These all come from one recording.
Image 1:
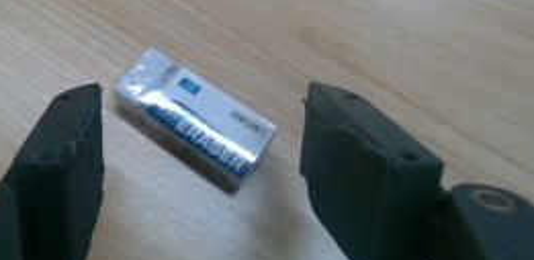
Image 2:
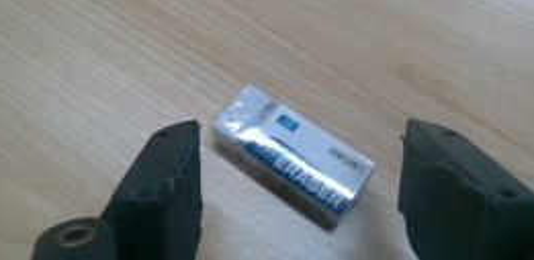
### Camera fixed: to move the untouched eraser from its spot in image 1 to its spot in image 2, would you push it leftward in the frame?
no

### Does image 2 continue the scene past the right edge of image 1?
no

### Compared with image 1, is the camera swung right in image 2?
no

